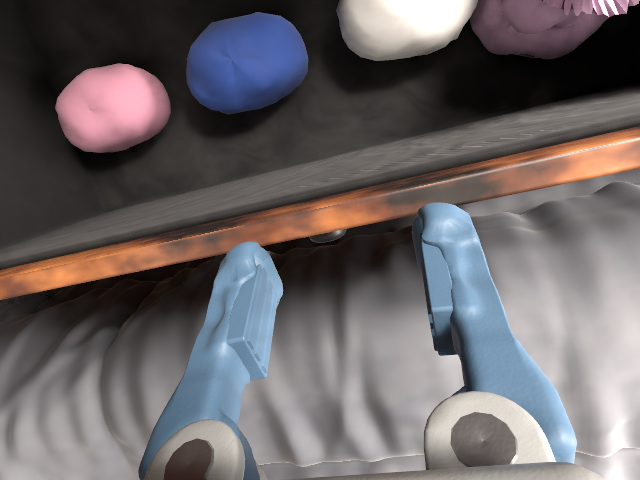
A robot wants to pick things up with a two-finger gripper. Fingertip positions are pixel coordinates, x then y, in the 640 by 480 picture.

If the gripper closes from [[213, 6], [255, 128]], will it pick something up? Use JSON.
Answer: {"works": true}

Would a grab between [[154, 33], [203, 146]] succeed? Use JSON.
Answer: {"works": false, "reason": "misses"}

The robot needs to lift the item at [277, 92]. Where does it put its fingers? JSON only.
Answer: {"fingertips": [[234, 2], [260, 124]]}

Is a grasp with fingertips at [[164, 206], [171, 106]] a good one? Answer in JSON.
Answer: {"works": false, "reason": "slips"}

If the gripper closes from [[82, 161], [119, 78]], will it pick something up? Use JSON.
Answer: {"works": false, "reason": "finger_hits_object"}

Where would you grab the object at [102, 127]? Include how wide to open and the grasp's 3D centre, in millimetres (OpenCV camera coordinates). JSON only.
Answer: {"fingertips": [[89, 59], [139, 156]], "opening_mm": 82, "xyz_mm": [-168, -107, 314]}

